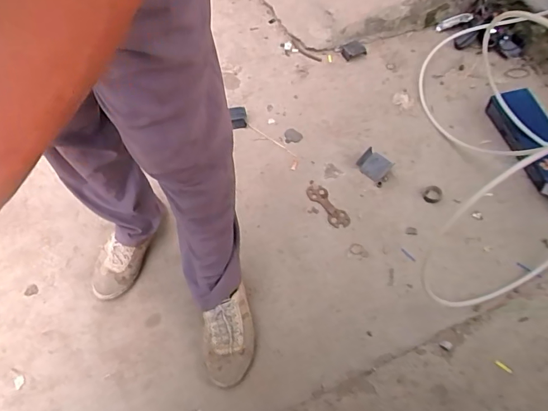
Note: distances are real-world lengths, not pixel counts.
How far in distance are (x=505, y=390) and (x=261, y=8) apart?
4.399 ft

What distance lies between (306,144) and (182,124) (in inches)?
25.86

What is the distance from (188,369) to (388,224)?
0.56m

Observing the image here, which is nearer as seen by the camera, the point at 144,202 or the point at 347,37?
the point at 144,202

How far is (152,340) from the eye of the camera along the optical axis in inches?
35.67

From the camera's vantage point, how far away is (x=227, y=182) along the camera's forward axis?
696 millimetres

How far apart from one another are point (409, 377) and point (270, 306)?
0.32m

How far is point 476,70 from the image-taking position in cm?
112.4

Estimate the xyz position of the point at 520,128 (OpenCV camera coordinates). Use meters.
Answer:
(0.614, -0.193, 1.038)

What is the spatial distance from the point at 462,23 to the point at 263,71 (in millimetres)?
609

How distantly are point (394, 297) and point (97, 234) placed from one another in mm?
731

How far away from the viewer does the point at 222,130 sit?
634mm

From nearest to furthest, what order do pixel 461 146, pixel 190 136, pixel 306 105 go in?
pixel 190 136 < pixel 461 146 < pixel 306 105

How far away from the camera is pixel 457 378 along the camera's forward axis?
2.756 ft

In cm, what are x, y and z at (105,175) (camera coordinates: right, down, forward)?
(-33.1, -5.9, 82.1)

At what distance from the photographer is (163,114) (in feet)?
1.72

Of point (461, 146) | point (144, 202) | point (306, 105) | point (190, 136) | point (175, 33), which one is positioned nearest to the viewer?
point (175, 33)

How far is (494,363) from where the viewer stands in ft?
2.75

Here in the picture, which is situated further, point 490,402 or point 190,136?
point 490,402

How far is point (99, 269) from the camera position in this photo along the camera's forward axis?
0.97m

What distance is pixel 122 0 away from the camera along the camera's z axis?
0.22m

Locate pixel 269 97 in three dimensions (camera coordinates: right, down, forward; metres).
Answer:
(-0.014, -0.333, 1.282)

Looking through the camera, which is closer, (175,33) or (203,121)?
(175,33)
